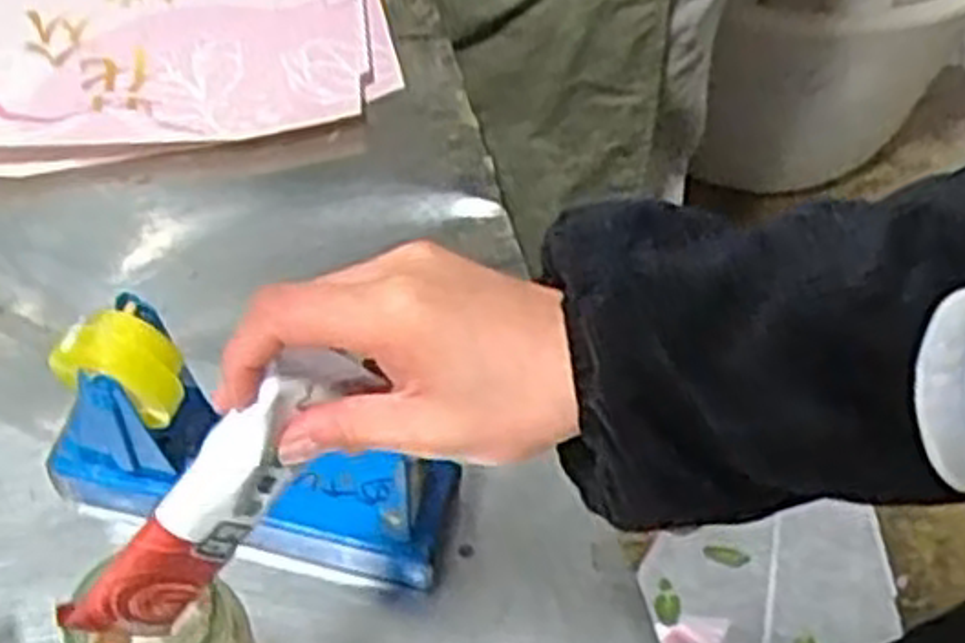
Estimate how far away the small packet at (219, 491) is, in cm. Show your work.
Edge pixels: (340, 353), (102, 633)
Physical size ≈ 12.4 cm
Size in pixels = √((340 - 102)² + (633 - 353)²) = 367 px
Focal length ≈ 1230 px
Distance from the camera = focal length × physical size / size in pixels = 1230 × 12.4 / 367 = 41.6 cm
